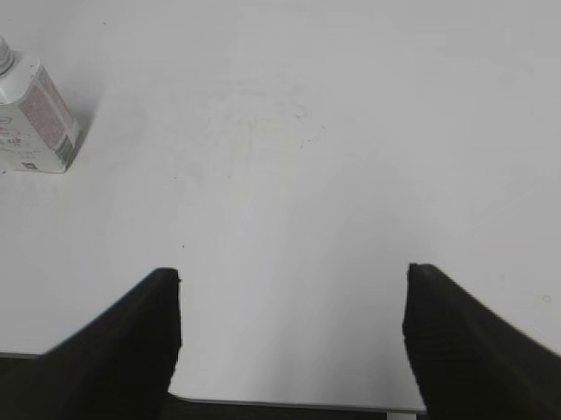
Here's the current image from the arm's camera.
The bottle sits 14.3 inches from the camera.
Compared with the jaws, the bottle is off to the left.
